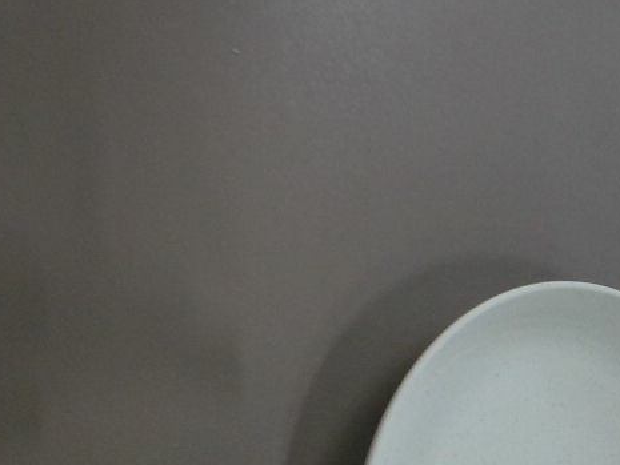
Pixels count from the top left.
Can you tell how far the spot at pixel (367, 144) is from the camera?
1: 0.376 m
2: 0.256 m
2: 0.256 m

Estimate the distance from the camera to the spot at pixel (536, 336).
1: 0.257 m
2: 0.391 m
1: 0.257 m

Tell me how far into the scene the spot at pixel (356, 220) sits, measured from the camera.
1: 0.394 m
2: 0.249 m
2: 0.249 m

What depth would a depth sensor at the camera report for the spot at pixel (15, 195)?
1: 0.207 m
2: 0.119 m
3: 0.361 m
1: 0.207 m

